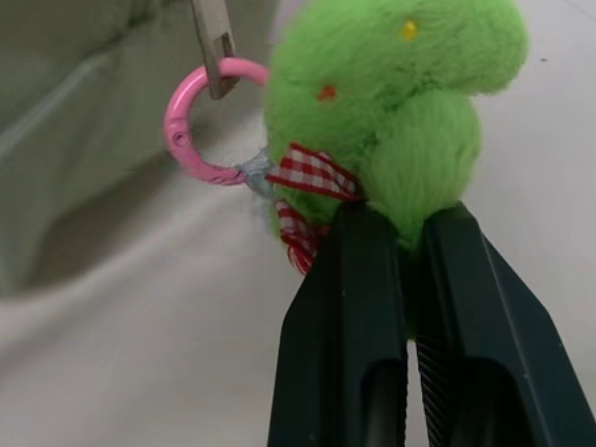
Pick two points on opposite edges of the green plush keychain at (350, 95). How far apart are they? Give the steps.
Real size: about 3.7 cm
Opposite edges: (278, 46), (471, 177)
Apparent size = sqrt((471 - 278)^2 + (177 - 46)^2) = 233 px
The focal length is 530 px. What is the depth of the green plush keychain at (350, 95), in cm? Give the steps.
Distance = focal length * real size / apparent size = 530 * 3.7 / 233 = 8.4 cm
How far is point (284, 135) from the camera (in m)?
0.086
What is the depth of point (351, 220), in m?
0.080
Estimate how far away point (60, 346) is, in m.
0.134
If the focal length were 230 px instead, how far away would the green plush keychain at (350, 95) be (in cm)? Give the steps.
Distance = focal length * real size / apparent size = 230 * 3.7 / 233 = 3.7 cm
